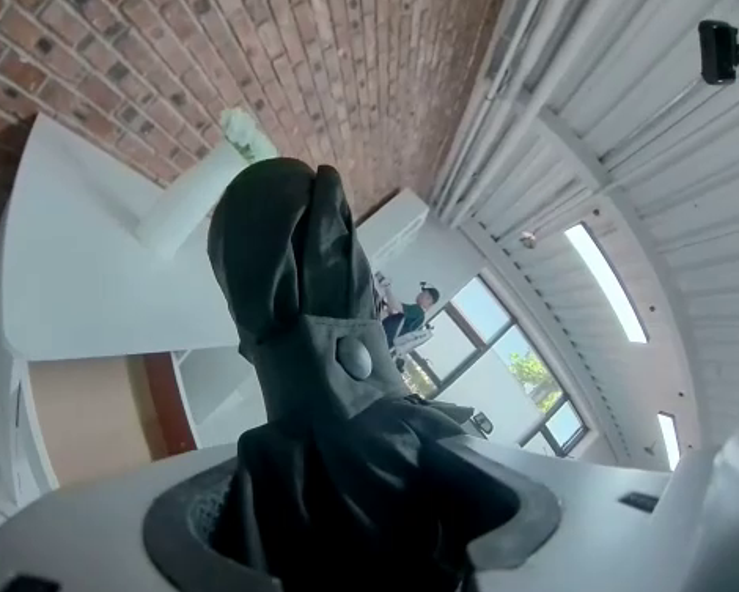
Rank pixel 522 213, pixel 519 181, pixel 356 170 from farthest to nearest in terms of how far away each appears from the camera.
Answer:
pixel 522 213, pixel 519 181, pixel 356 170

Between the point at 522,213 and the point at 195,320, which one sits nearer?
the point at 195,320

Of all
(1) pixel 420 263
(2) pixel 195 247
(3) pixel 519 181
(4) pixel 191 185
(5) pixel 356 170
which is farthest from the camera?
(1) pixel 420 263

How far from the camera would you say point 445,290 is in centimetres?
316.6

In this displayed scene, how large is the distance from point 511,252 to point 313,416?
354.9cm

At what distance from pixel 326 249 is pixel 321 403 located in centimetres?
6.9

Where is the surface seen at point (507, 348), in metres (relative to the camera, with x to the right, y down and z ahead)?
(2.064, 0.750, 3.236)

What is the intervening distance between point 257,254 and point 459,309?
355.6cm

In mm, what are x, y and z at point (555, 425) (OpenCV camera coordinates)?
(3080, 2020, 2985)

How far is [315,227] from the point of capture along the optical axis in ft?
0.352

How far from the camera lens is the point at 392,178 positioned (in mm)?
1804

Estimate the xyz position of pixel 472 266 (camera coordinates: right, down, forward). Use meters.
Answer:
(1.425, -0.419, 3.183)

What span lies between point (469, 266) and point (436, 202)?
976 millimetres

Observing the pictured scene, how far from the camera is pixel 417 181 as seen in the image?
2.213m

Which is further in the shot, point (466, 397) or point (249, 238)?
point (466, 397)

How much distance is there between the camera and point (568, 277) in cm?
235.3

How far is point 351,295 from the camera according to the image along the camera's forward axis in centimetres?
11.1

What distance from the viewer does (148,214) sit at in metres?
0.329

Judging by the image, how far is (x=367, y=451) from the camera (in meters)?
0.079

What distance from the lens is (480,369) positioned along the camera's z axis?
3.236 m

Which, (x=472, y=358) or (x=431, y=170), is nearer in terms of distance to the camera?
(x=431, y=170)

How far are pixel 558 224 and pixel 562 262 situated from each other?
641 mm

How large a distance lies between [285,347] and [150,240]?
45.2 cm
